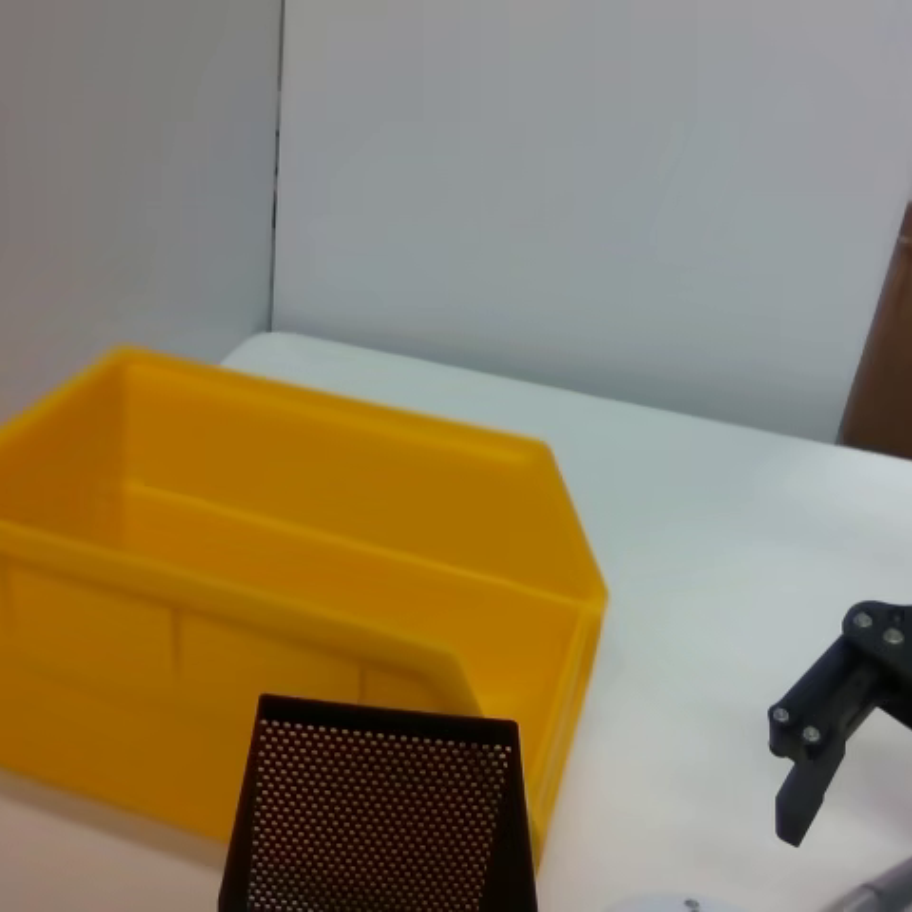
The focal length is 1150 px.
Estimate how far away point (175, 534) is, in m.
0.49
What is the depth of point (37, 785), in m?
0.43
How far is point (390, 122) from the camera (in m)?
0.77
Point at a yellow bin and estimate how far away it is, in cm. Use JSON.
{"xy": [187, 540], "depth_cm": 49.5}
